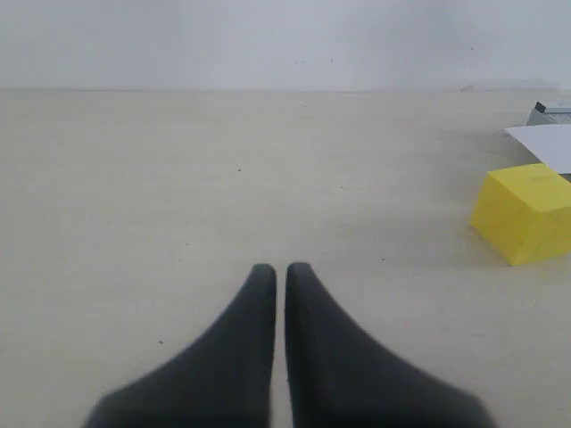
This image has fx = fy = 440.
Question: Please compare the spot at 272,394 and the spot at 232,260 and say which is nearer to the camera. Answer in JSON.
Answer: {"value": "spot at 272,394"}

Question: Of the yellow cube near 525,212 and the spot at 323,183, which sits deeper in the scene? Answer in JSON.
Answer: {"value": "spot at 323,183"}

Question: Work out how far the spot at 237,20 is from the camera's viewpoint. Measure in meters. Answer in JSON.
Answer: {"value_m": 0.611}

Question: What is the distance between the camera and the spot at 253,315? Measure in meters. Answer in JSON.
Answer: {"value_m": 0.086}

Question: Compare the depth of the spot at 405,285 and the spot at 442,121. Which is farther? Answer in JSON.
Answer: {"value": "spot at 442,121"}

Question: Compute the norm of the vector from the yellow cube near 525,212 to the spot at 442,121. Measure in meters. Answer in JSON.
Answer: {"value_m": 0.282}

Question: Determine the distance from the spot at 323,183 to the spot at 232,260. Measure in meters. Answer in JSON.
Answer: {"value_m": 0.151}

